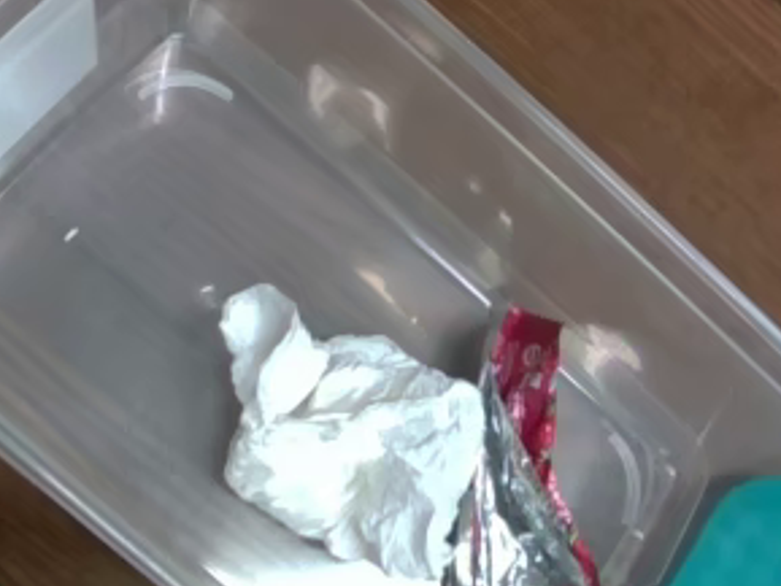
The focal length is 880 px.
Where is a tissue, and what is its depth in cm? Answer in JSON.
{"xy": [360, 425], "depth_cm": 31.5}
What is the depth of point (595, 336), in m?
0.366
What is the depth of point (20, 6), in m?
0.246
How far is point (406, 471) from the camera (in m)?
0.316
